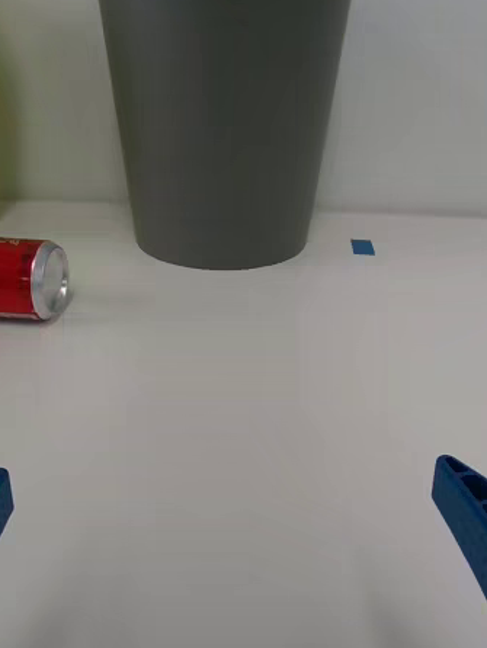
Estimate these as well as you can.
Input: How far does the camera sit from the spot at pixel (44, 9) (inches)?
Output: Approximately 20.7 in.
Input: What's the camera depth reading for the spot at pixel (130, 561) (inches)?
Output: Roughly 8.6 in from the viewpoint.
Input: What is the depth value of the spot at pixel (47, 9) (inches)?
Output: The depth is 20.7 in.
Input: Which is the more distant of the spot at pixel (322, 99) and the spot at pixel (313, 557)?
Output: The farther one is the spot at pixel (322, 99).
Input: Find which of the spot at pixel (313, 435) and the spot at pixel (308, 173) lies farther from the camera.
Output: That would be the spot at pixel (308, 173).
Input: Tell me the distance between the spot at pixel (44, 9) and the spot at pixel (308, 173). Measure in inches.
Output: I get 12.1 in.
